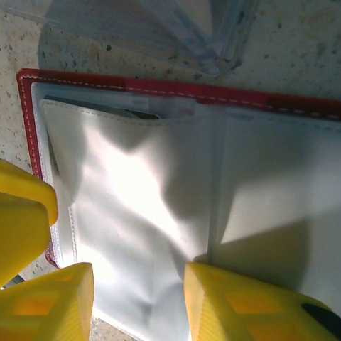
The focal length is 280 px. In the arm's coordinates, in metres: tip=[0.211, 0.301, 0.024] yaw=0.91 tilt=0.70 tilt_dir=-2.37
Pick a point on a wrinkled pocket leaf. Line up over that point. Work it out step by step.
Wrinkled pocket leaf: pixel (141, 214)
Where the gripper would land: (153, 264)
Offset right in the picture ≈ -0.005 m
Offset up in the picture ≈ 0.019 m
Picture right, in the arm's axes = (cos(yaw), sin(yaw)) = (cos(0.91), sin(0.91)) = (0.614, 0.790)
Picture up, in the arm's axes = (-sin(yaw), cos(yaw)) = (-0.790, 0.614)
Move = offset right × picture right + offset up × picture up = -0.005 × (0.614, 0.790) + 0.019 × (-0.790, 0.614) = (-0.018, 0.008) m
Goal = tip + move = (0.211, 0.301) + (-0.018, 0.008) = (0.193, 0.309) m
Length of the move = √((-0.018)² + 0.008²) = 0.01970 m
Already lined up (within 0.02 m)? 0.01970 < 0.02, so yes
